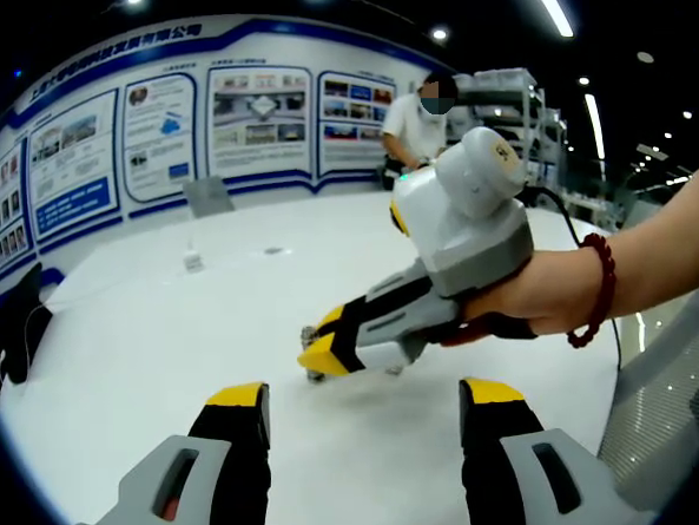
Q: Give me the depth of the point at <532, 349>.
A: 22.1 centimetres
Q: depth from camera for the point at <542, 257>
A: 11.1 centimetres
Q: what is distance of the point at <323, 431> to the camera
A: 16.1 centimetres
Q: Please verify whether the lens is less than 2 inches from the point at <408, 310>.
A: no
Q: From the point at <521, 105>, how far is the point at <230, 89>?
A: 280.1 centimetres
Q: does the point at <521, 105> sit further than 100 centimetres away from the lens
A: yes
